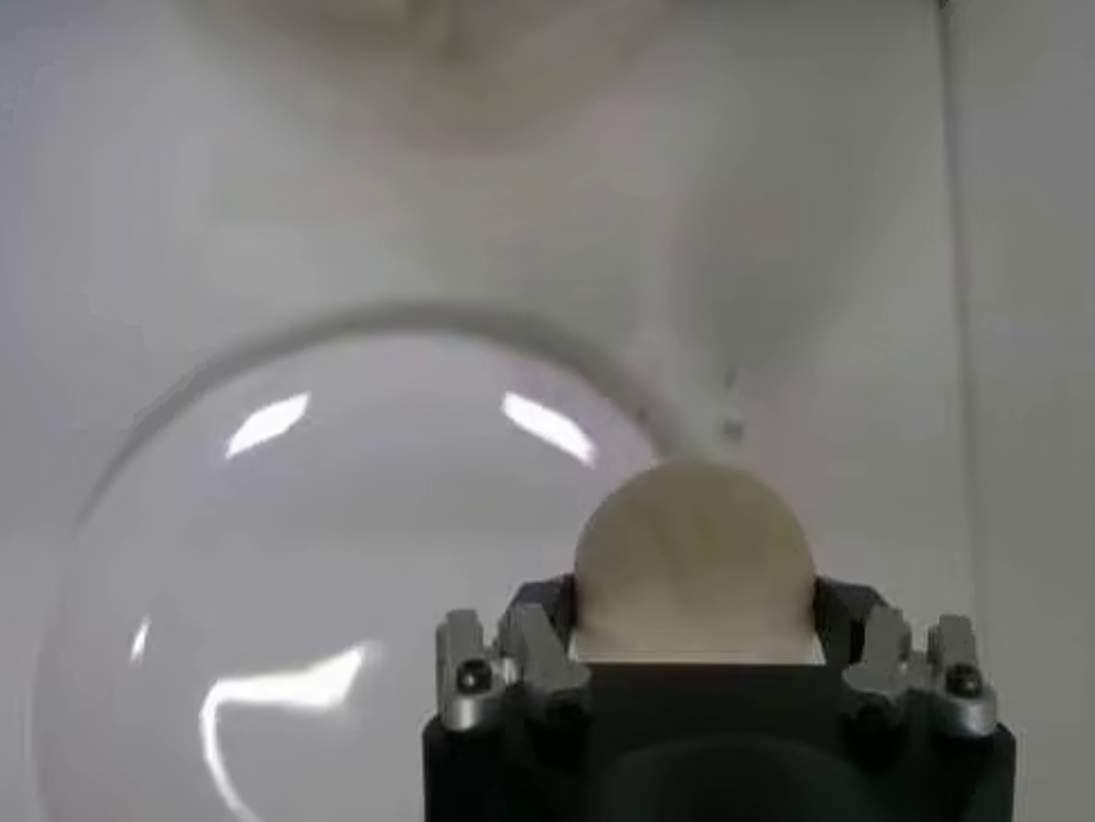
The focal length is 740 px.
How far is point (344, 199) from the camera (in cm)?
37.3
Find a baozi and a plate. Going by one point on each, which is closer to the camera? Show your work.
Baozi: pixel (691, 561), depth ≈ 21.6 cm
Plate: pixel (267, 565), depth ≈ 35.0 cm
Comparison: 21.6 < 35.0
Closer: baozi
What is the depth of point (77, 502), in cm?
34.3
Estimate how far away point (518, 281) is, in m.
0.386
